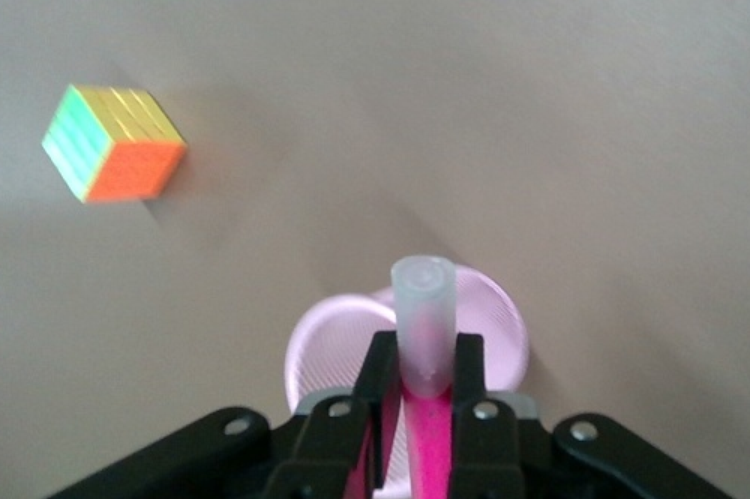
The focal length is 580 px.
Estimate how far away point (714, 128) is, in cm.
27.5
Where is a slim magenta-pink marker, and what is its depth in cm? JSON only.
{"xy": [422, 405], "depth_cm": 15.5}
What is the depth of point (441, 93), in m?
0.341
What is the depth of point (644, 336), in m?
0.293
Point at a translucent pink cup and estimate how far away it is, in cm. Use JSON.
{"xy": [326, 345], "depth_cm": 29.2}
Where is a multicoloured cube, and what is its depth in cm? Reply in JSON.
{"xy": [114, 144], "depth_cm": 39.7}
